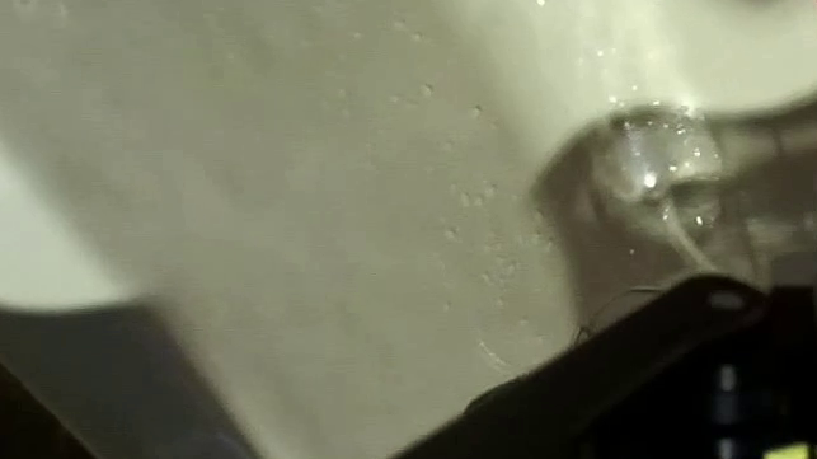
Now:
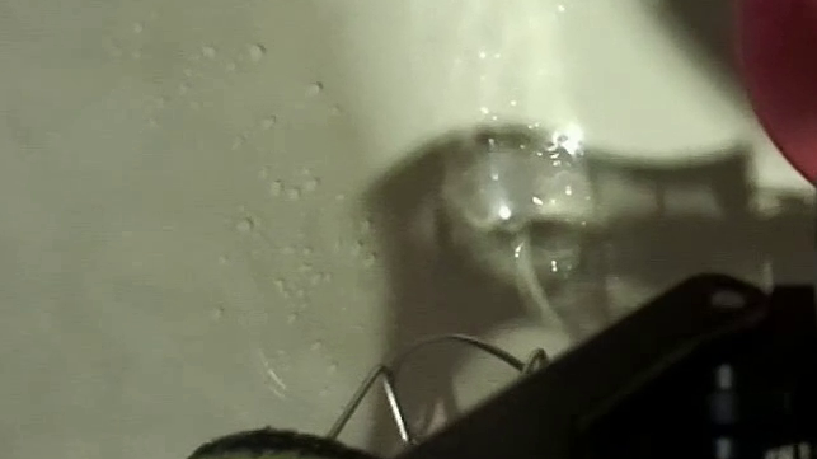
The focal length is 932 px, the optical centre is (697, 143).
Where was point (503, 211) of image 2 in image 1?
[649, 181]
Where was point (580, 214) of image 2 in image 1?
[712, 171]
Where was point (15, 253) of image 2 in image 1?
[302, 282]
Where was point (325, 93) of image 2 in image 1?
[484, 113]
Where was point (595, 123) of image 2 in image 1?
[707, 90]
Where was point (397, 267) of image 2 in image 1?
[570, 247]
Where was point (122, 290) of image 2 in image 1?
[377, 299]
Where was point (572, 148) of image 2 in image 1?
[693, 115]
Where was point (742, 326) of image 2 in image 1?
on the gripper
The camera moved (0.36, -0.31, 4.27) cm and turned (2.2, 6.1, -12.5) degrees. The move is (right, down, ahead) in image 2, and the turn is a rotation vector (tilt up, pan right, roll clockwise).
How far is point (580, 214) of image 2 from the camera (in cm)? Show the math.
Same point in image 1: (712, 171)
Lens distortion: small
Corrected for the turn = (712, 171) rotated by (-2.2, -6.1, 12.5) degrees = (603, 199)
Shift in x = 603 - 580 = 23 px
Pixels from centre = 603 - 697 = -94 px
Depth = (focal length × move right - pixels from centre × move ahead) / shift = (932 × 0.36 - (-94) × 4.27) / 23 = (335.52 - (-401.38)) / 23 = 736.9 / 23 = 32.0 cm
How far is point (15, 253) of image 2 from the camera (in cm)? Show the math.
Same point in image 1: (302, 282)
Lens distortion: small
Corrected for the turn = (302, 282) rotated by (-2.2, -6.1, 12.5) degrees = (151, 222)
Shift in x = 151 - 15 = 136 px
Pixels from centre = 151 - 697 = -546 px
Depth = (focal length × move right - pixels from centre × move ahead) / shift = (932 × 0.36 - (-546) × 4.27) / 136 = (335.52 - (-2331.42)) / 136 = 2666.94 / 136 = 19.6 cm
